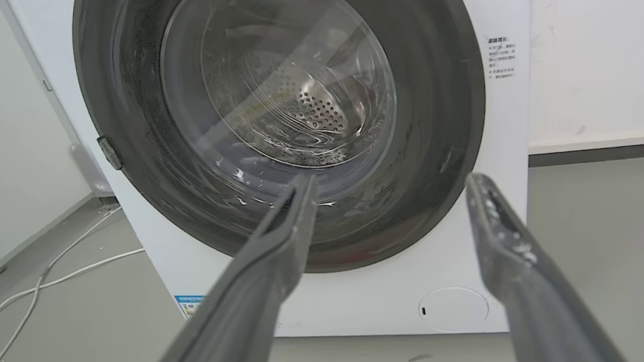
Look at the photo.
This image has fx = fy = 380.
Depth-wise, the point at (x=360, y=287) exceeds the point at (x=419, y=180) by 7.1 inches.
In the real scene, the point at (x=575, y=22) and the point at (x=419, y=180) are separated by 28.9 inches, point to point.
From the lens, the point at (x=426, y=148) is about 17.2 inches away.
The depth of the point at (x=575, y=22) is 32.6 inches.
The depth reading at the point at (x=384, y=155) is 19.0 inches.
